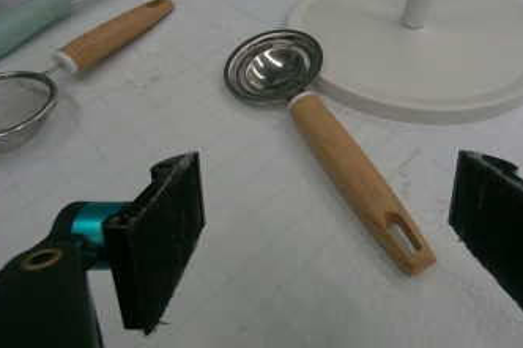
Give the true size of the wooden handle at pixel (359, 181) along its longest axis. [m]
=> 0.119 meters
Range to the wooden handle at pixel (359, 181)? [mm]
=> 178 millimeters
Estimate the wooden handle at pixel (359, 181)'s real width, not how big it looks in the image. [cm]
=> 2.2 centimeters
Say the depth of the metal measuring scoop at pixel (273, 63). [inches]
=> 9.9 inches
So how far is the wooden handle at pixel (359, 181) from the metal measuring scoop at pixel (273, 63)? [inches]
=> 4.7 inches
